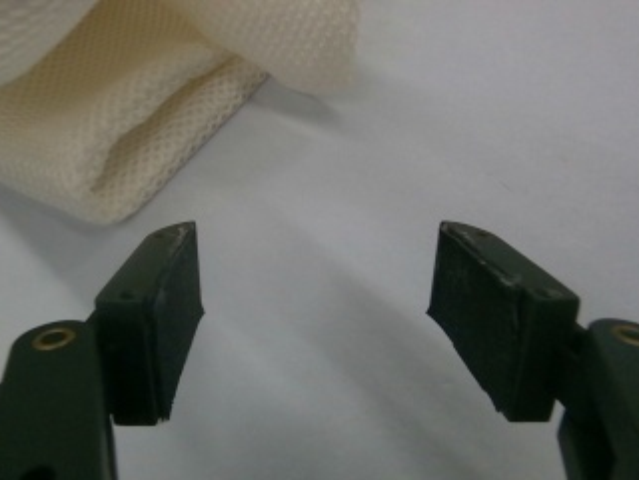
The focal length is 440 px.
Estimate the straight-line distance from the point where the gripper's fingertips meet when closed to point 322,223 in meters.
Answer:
0.04

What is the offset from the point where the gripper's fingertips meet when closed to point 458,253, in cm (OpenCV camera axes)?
(2.6, -0.4, -2.3)

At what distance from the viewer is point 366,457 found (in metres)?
0.12

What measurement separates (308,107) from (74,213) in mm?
101

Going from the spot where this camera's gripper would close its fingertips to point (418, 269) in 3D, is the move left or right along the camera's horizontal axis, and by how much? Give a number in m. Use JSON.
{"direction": "right", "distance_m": 0.030}

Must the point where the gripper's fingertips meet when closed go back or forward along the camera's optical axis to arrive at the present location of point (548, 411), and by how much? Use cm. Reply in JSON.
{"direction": "back", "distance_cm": 3.6}

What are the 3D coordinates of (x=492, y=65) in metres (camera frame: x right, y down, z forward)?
(0.071, -0.072, 0.184)

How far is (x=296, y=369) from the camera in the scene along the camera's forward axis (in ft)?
0.43

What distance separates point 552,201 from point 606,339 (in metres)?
0.10

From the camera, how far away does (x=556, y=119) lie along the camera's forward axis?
0.17 m

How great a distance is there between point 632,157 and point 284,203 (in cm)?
12.3

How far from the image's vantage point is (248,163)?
171 millimetres

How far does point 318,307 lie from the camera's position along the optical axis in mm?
140

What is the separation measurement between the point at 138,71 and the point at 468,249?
15.1cm

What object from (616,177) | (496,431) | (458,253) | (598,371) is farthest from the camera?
(616,177)

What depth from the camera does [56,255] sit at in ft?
0.52

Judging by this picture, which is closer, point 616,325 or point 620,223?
point 616,325

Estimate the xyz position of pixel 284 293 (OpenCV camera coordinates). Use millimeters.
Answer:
(-12, 17, 143)

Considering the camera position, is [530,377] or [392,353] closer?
[530,377]

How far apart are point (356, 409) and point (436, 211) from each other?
2.81 inches

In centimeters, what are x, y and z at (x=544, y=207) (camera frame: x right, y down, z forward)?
(7.6, -1.1, 15.1)

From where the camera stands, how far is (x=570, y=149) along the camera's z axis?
16.1 cm

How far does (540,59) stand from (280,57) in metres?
0.11

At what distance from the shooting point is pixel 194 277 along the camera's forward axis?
100 mm

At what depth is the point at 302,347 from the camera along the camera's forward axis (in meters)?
0.14

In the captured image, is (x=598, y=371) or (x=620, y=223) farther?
(x=620, y=223)

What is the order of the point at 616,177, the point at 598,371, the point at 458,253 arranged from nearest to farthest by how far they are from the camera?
the point at 598,371
the point at 458,253
the point at 616,177
